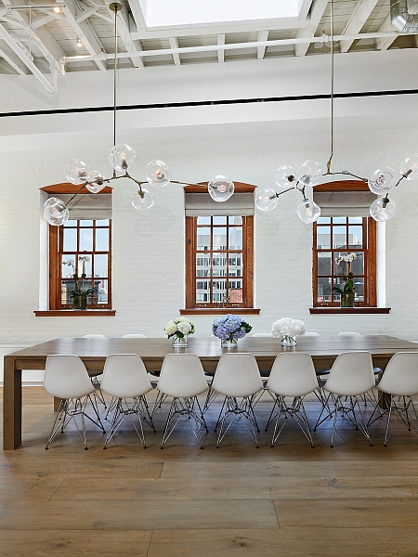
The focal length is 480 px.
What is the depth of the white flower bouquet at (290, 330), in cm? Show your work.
Opposite edges: (271, 331), (304, 331)
True size ~ 31.4 cm
Apparent size = 304 - 271 = 33 px
Depth = focal length * true size / apparent size = 480 * 31.4 / 33 = 456.7 cm
